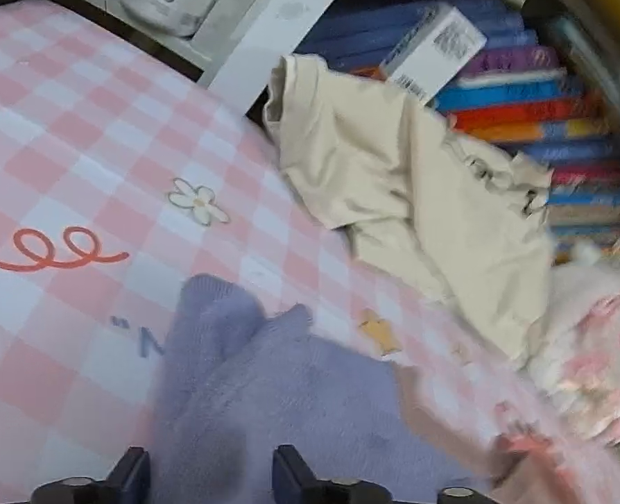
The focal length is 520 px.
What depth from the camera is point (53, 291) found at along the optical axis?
7.07 inches

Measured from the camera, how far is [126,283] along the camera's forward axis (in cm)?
20.9

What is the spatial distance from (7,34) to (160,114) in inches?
4.82

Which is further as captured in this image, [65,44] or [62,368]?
[65,44]

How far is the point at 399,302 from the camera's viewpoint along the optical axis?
379 mm

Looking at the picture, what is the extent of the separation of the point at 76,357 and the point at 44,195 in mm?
85

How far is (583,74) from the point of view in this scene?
0.44m

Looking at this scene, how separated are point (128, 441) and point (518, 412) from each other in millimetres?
360

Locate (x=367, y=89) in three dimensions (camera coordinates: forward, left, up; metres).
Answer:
(0.395, -0.048, 0.128)

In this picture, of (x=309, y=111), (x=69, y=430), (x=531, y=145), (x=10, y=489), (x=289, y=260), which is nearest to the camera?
(x=10, y=489)

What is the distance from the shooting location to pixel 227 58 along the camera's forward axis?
0.40 meters

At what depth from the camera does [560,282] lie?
481mm

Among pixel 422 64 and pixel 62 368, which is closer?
pixel 62 368

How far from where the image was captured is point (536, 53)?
0.46 meters

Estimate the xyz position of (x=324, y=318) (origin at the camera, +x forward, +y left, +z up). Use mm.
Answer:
(294, -8, -37)

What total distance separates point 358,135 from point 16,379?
311mm

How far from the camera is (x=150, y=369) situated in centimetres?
18.6

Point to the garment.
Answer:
(269, 397)
